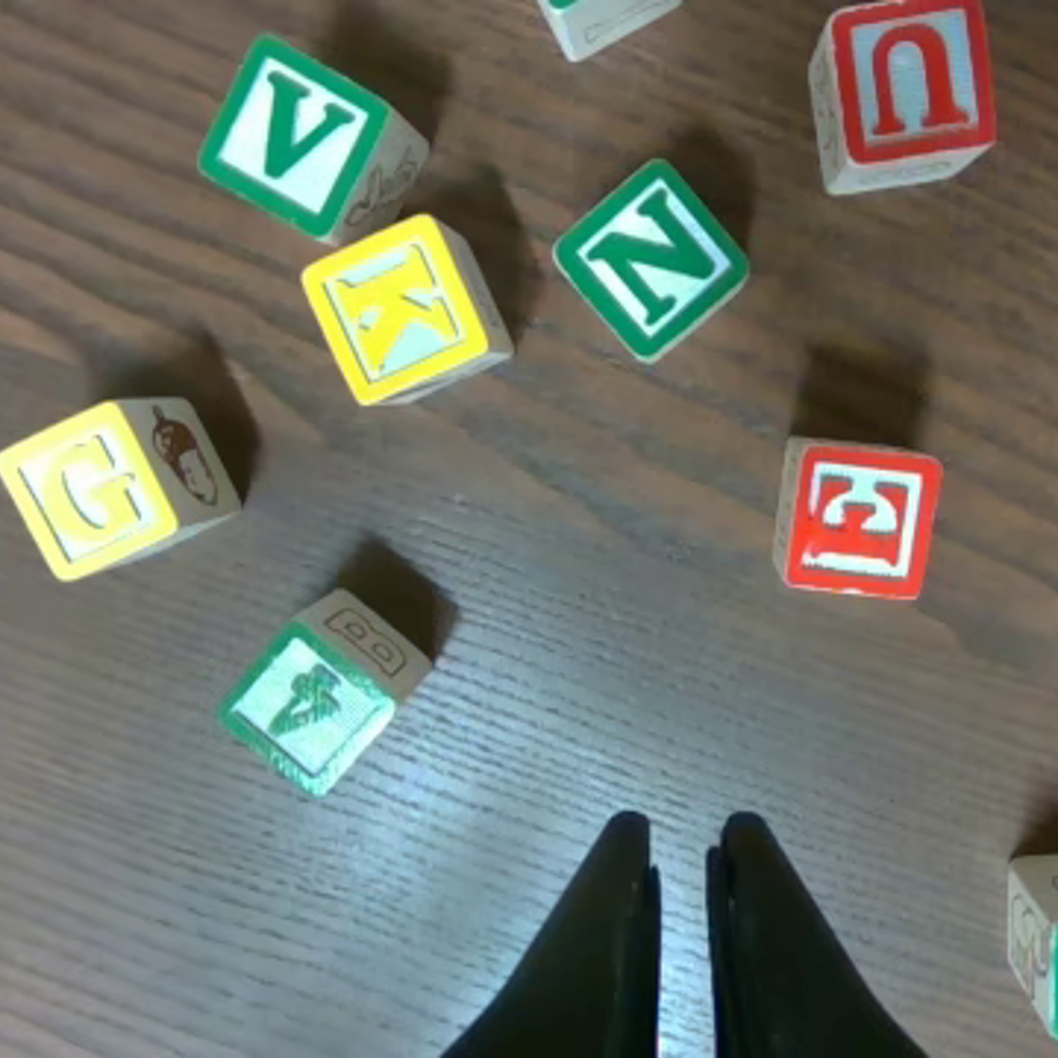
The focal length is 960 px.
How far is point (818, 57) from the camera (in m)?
0.198
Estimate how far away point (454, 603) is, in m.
0.232
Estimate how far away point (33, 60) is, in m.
0.214
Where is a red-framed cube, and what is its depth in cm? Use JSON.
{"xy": [859, 498], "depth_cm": 19.7}
